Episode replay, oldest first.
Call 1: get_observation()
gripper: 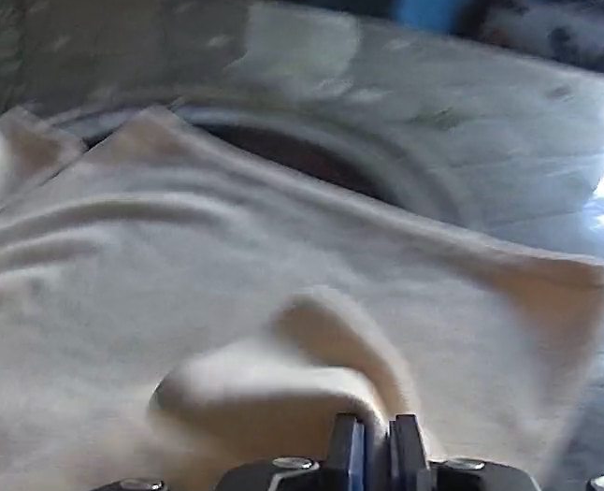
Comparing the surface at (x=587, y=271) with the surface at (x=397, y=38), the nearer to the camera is the surface at (x=587, y=271).
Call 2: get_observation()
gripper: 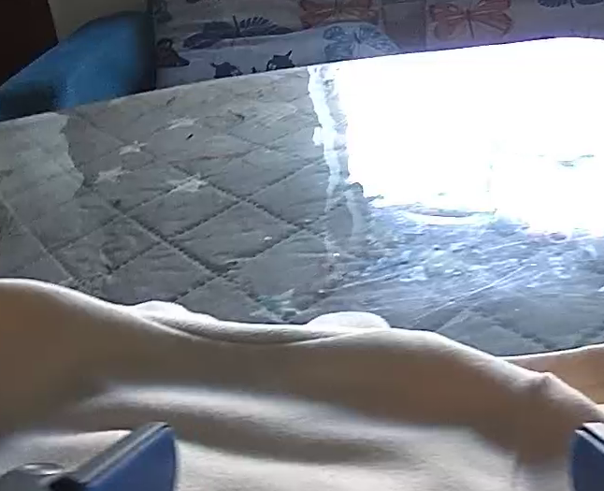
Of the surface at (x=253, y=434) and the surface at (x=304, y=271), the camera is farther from the surface at (x=304, y=271).
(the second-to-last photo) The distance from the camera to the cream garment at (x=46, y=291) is 30 centimetres.
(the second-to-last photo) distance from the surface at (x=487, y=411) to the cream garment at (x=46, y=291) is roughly 19 centimetres
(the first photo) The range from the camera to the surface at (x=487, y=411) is 24 centimetres.
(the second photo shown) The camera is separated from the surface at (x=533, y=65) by 53 centimetres.
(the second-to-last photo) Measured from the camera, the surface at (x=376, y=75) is 51 centimetres away.
